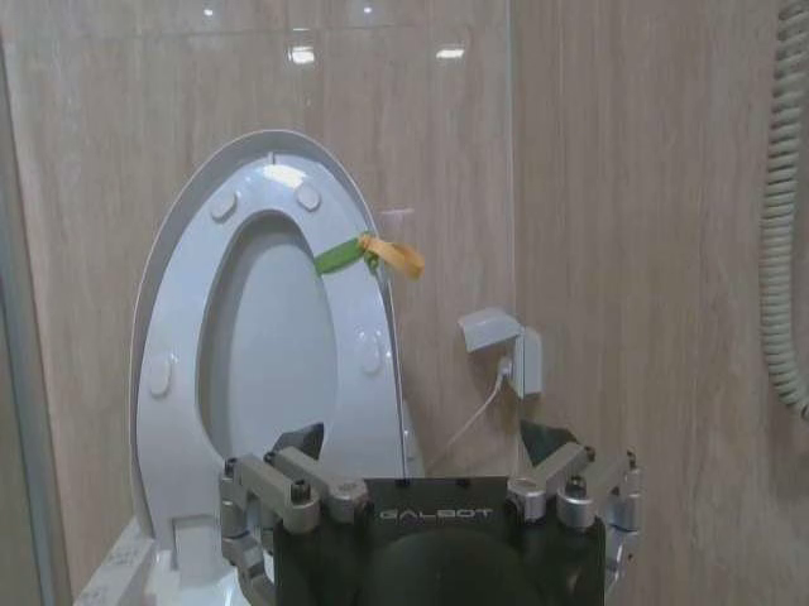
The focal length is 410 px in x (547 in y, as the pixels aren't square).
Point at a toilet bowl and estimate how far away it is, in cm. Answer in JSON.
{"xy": [257, 347], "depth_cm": 64.4}
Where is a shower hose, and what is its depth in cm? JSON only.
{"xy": [788, 379], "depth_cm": 29.2}
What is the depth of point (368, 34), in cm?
88.8
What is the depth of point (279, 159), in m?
0.655
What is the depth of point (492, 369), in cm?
97.6
